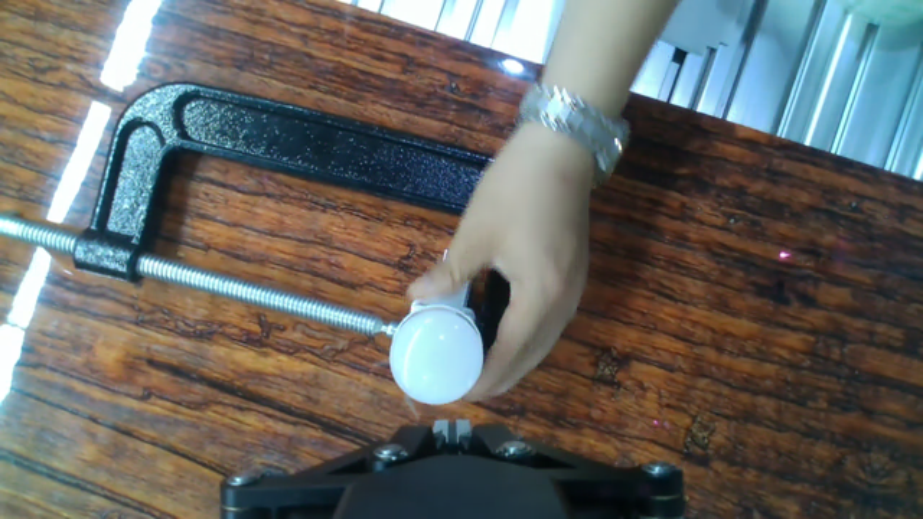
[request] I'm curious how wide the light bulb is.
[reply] Approx. 4.8 centimetres.
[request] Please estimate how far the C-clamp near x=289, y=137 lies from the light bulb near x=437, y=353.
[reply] Approx. 18.7 centimetres.
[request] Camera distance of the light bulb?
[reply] Approx. 33.2 centimetres.
